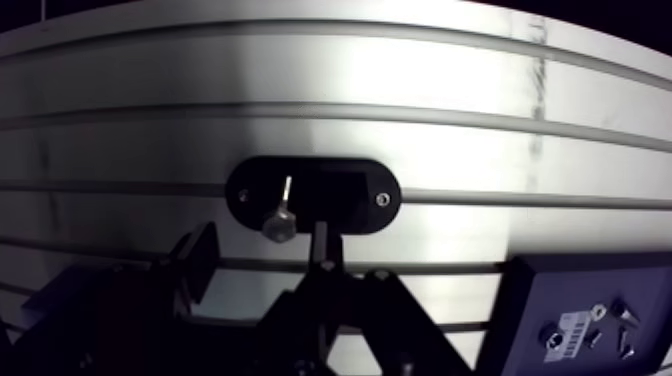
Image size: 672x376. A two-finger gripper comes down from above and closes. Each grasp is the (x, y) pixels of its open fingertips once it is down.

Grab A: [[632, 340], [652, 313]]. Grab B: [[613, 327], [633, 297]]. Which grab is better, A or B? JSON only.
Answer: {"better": "B", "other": "misses"}

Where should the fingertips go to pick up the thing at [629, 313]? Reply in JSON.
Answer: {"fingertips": [[613, 331], [637, 300]]}

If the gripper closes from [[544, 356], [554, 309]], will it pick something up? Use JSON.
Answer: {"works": true}

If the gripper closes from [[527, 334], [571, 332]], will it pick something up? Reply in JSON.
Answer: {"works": true}

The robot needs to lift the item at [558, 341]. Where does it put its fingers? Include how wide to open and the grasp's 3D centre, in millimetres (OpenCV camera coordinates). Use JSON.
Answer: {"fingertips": [[530, 351], [568, 316]], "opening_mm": 41, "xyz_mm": [174, 109, 257]}

